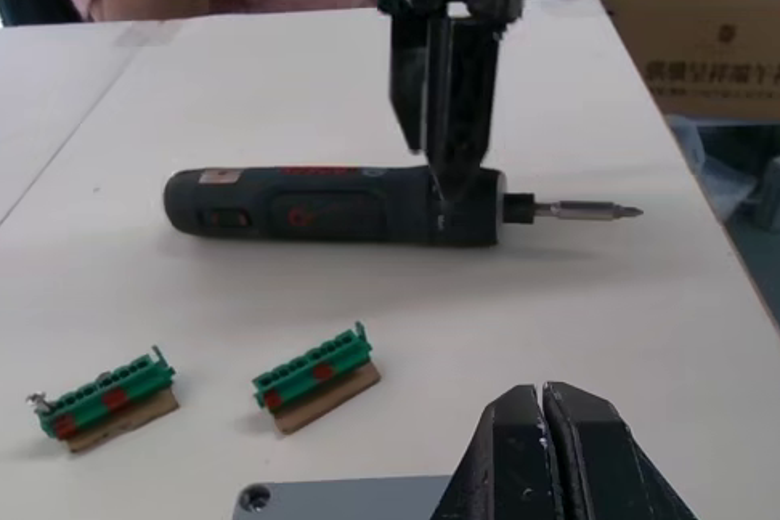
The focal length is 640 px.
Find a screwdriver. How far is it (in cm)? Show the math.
Pixel: (260, 203)
Edge pixels: (164, 199), (640, 212)
Apparent size = √((640 − 164)² + (212 − 199)²) = 476 px
Actual size ≈ 24.1 cm
Distance from the camera = focal length × actual size ÷ apparent size = 640 × 24.1 ÷ 476 = 32.4 cm
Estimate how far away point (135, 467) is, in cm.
23.8
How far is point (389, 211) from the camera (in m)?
0.304
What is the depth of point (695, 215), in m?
0.336
